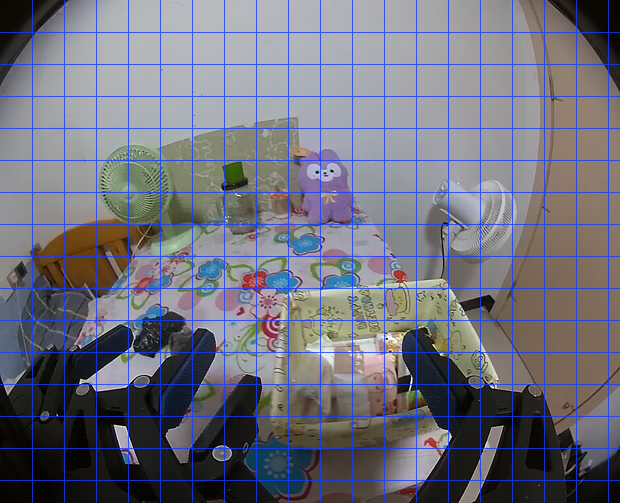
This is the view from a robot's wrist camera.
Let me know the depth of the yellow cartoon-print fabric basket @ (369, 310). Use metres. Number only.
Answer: 0.269
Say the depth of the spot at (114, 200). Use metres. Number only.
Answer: 0.424
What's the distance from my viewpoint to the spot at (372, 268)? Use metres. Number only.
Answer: 0.442
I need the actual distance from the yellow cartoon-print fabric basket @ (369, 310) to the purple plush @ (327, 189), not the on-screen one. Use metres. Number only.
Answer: 0.397
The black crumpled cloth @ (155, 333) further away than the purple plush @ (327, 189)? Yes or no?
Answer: No.
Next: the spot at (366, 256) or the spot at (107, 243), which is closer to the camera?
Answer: spot at (366, 256)
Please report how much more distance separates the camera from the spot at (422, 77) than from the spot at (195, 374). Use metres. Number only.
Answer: 0.416
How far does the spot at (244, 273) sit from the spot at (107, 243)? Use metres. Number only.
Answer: 0.695
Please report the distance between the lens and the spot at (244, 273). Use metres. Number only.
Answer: 0.468
